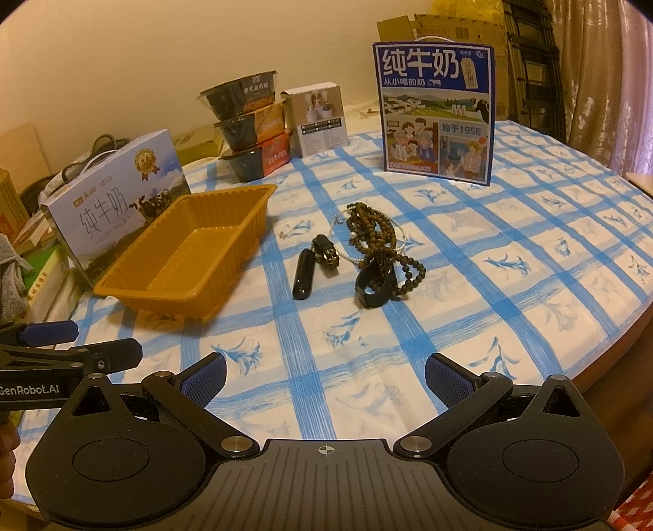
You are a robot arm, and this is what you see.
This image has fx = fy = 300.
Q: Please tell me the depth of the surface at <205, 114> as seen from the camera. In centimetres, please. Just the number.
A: 110.7
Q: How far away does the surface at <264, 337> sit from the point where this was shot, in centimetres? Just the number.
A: 32.5
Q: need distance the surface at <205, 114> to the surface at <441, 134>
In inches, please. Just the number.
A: 41.5
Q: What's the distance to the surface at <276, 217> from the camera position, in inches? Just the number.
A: 20.9
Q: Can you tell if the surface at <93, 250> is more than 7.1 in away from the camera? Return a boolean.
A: True
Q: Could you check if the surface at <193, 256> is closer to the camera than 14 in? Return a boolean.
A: False
